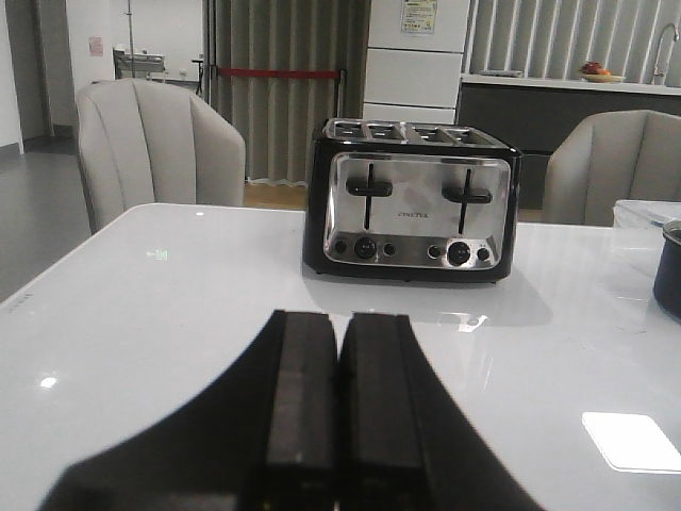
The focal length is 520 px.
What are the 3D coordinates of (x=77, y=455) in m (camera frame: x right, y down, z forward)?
(-0.178, 0.150, 0.354)

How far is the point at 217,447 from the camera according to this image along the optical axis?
0.231ft

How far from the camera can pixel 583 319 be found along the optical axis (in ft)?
1.924

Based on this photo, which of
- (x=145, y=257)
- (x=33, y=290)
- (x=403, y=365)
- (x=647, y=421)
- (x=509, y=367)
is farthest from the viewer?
(x=145, y=257)

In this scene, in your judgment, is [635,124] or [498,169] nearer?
[498,169]

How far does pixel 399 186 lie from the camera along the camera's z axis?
612mm

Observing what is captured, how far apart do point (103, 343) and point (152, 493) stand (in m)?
0.475

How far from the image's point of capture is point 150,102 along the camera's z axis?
1529 mm

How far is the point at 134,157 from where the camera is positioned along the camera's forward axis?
1510mm

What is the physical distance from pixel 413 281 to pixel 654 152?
4.302ft

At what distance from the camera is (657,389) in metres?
0.465

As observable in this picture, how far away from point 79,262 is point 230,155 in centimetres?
99.5

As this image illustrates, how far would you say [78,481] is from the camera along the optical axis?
0.061m

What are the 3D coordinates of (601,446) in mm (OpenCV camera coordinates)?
(193, 159, 391)

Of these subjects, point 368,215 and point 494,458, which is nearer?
point 494,458

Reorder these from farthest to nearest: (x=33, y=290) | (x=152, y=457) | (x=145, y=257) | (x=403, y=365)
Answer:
(x=145, y=257) > (x=33, y=290) > (x=403, y=365) > (x=152, y=457)

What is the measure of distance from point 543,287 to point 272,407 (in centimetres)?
64.1

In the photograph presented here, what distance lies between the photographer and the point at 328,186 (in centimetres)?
61.3

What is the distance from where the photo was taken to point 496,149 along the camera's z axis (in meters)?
0.608

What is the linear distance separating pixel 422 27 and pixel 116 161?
2.289m

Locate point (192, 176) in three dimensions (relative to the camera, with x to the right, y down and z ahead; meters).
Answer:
(-0.464, -0.173, 1.624)

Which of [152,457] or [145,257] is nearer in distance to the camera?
[152,457]

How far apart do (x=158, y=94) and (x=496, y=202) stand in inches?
48.33
